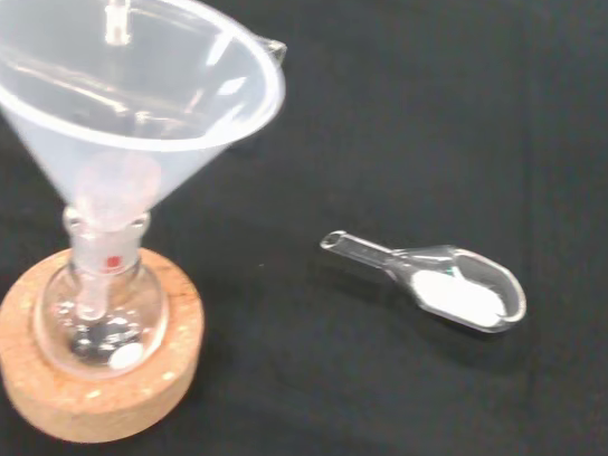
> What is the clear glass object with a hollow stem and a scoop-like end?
It is a glass weighing funnel holding some white powder.
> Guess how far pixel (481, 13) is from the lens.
Approx. 21.7 inches.
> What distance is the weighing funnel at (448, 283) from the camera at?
Approx. 13.4 inches.
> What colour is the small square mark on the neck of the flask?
Red
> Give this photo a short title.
Flask, funnel and white powder on black
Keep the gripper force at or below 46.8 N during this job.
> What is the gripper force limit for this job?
46.8 N
